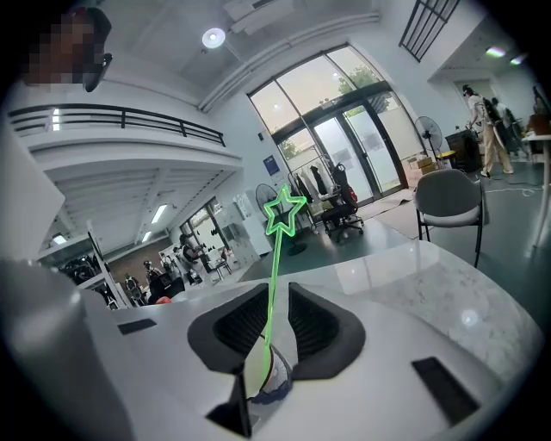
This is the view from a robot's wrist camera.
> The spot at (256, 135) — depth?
121.5in.
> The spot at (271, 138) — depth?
121.9in.
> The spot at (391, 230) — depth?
57.4in.
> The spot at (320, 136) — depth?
112.4in.
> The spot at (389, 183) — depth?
100.1in.
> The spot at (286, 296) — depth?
11.9in.
